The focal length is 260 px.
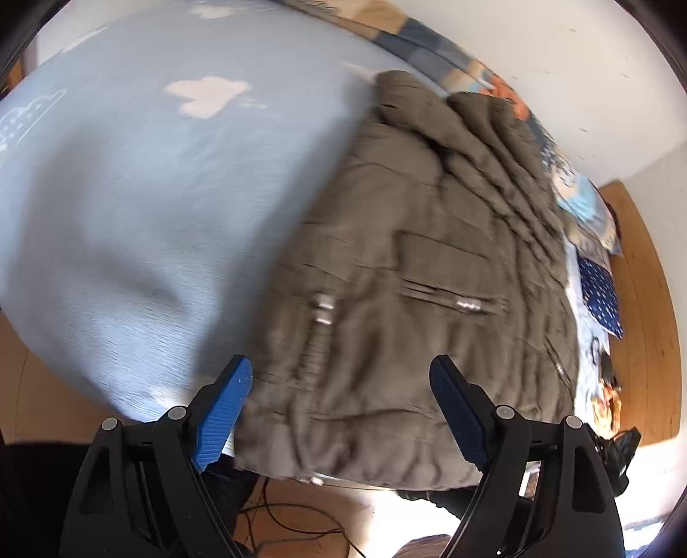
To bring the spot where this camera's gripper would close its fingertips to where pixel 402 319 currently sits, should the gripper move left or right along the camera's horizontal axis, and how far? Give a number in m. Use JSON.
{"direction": "right", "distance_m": 0.041}

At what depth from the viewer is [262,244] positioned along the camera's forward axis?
0.190 m

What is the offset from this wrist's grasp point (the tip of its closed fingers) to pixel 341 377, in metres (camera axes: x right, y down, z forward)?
(0.000, 0.018, 0.018)

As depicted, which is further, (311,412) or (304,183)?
(304,183)

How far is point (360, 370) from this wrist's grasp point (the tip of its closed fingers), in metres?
0.030

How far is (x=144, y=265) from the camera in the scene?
0.146 m

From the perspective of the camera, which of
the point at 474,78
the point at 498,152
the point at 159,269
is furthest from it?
the point at 474,78

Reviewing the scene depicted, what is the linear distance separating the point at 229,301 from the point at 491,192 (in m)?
0.304

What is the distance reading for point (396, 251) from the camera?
0.185 meters

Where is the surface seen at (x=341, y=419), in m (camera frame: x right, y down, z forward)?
(0.000, 0.080, 0.147)

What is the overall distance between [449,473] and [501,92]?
0.873 m

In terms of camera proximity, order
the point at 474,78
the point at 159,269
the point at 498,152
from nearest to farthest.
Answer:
the point at 159,269 → the point at 498,152 → the point at 474,78

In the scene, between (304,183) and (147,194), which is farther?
(304,183)

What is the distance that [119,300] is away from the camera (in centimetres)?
13.2

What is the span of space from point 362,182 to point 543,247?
0.340m

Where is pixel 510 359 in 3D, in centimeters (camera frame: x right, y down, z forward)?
(18.0, 7.6, 23.4)

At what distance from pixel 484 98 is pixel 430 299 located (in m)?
0.387

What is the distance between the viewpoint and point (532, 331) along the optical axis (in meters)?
0.272

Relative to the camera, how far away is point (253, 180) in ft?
0.662

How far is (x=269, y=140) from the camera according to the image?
221 millimetres

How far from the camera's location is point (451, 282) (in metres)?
0.197

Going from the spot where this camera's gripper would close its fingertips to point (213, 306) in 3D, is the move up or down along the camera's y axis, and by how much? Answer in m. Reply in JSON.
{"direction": "up", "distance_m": 0.022}

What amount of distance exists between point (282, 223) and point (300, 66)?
29.7 centimetres

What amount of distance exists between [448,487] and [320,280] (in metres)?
0.199

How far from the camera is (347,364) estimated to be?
151 millimetres

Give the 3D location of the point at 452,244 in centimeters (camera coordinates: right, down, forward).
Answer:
(9.7, -3.8, 21.5)

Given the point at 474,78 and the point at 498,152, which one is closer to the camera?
the point at 498,152
